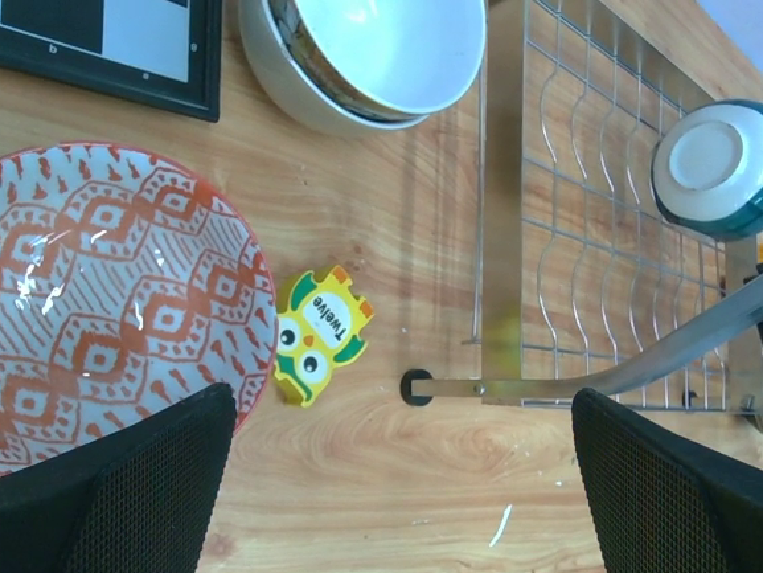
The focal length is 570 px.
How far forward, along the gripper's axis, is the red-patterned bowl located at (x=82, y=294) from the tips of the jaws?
It's 6.8 centimeters.
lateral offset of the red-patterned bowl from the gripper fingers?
Approximately 12.7 centimeters to the left.
